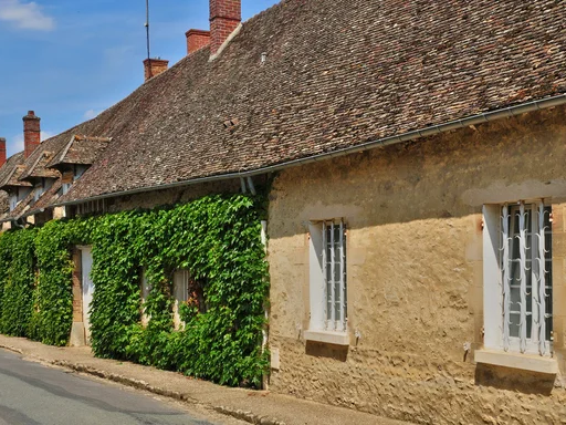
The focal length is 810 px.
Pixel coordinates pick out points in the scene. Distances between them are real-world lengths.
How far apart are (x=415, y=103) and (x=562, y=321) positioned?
315cm

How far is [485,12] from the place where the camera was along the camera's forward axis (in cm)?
987

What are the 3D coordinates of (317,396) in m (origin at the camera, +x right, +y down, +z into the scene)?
(0.46, 2.43, 10.71)

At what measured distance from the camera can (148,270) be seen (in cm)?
1523

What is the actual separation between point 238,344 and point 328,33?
5.43 meters

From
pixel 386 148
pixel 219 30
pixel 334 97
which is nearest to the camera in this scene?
pixel 386 148

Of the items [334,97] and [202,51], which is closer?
[334,97]

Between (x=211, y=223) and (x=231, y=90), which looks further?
(x=231, y=90)

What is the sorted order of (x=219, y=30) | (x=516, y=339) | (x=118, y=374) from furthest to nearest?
(x=219, y=30), (x=118, y=374), (x=516, y=339)

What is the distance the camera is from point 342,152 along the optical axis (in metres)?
9.84

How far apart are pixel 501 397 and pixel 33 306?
16651 millimetres

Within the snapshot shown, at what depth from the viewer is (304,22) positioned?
15.2 m

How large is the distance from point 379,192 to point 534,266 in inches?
93.1

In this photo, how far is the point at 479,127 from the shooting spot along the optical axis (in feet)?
27.7

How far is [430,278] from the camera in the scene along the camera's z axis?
897 centimetres

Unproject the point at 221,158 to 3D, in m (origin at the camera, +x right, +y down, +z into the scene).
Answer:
(-0.99, -0.87, 13.12)

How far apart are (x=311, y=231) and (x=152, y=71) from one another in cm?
1609

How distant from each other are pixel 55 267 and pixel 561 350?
48.3 feet

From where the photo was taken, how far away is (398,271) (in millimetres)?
9453

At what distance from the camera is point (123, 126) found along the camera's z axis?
67.9 feet

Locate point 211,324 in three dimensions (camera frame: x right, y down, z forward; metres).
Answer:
(-1.13, 1.78, 12.88)

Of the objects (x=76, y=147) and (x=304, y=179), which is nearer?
(x=304, y=179)

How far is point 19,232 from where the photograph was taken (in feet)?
75.8
